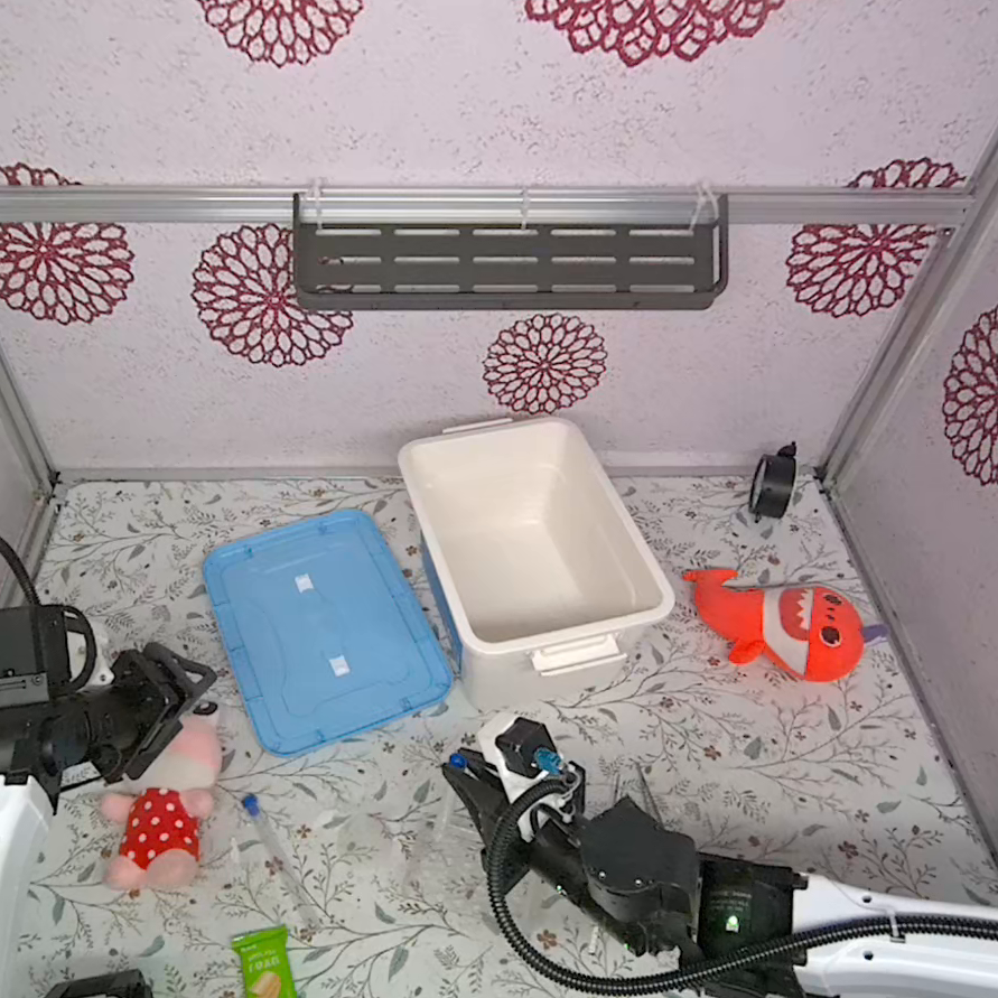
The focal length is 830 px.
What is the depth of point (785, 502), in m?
1.128
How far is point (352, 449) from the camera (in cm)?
126.0
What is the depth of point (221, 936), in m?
0.826
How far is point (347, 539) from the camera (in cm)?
116.1
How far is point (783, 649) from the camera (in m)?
0.980
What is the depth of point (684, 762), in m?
0.954
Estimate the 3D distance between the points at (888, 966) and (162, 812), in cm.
63.3
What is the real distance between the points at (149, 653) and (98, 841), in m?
0.298
